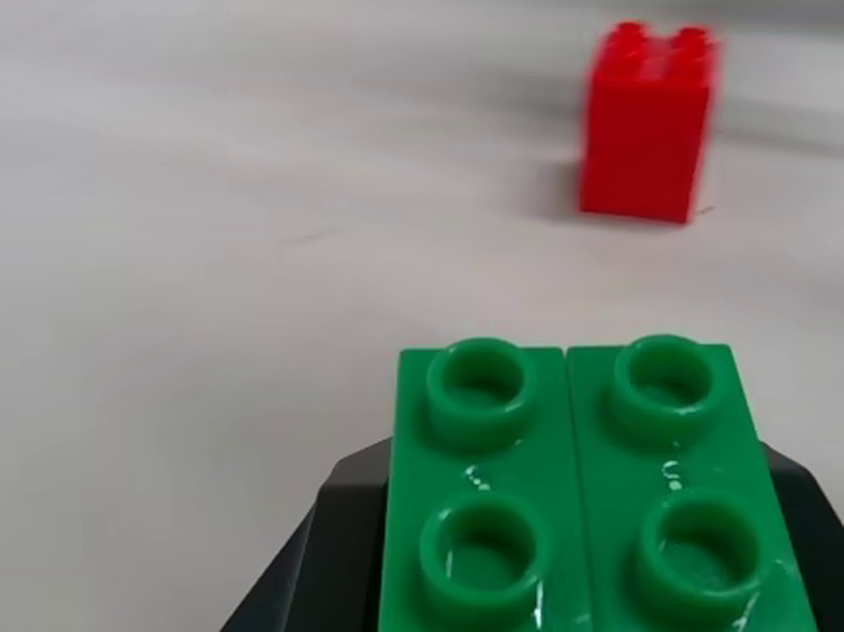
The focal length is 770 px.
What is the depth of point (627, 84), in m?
0.178
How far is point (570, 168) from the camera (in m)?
0.218
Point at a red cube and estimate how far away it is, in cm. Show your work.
Pixel: (650, 94)
Endpoints: (635, 217), (657, 40)
Size in the image = sqrt((657 - 635)^2 + (217 - 40)^2) = 178 px
True size ≈ 4.3 cm
Depth = focal length * true size / size in the image = 770 * 4.3 / 178 = 18.6 cm
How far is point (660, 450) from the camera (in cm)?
7.1
